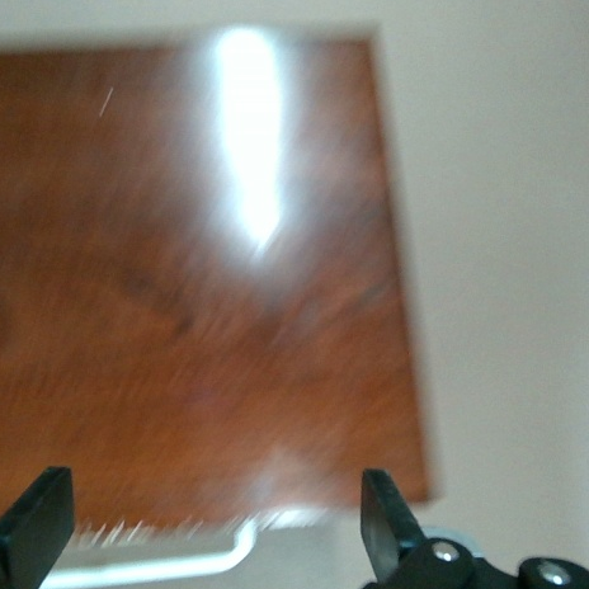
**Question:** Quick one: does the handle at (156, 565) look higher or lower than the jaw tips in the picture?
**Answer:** lower

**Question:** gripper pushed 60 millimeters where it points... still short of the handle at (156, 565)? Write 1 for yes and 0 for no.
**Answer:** 1

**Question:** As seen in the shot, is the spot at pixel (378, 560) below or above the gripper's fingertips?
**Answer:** below

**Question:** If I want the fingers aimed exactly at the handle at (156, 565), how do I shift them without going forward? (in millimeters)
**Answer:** left by 44 millimeters / down by 101 millimeters

